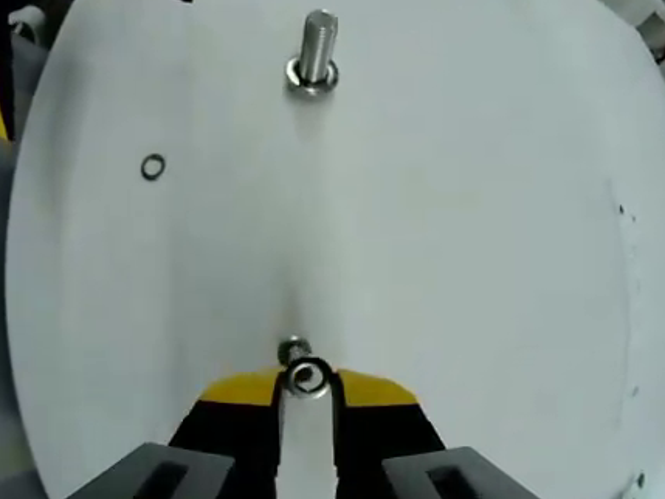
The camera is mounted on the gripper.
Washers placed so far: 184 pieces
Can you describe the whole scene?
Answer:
A gripper with black and yellow fingers holds a metal ring over a pale, rounded surface. A threaded metal bolt stands upright on the surface, and a small dark ring lies flat nearby. Another small metal part is visible just behind the held ring.
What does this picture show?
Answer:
It shows black and yellow gripper fingers holding a metal ring above a white surface with a bolt and a small ring on it.
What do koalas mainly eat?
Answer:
Eucalyptus leaves
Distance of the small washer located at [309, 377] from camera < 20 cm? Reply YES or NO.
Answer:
YES
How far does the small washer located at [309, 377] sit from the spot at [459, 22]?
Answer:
They're about 33.9 cm apart.
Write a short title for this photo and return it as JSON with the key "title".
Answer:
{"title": "Gripper Holding a Ring Above a White Surface"}
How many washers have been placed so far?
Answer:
So far, 184 washers have been placed.
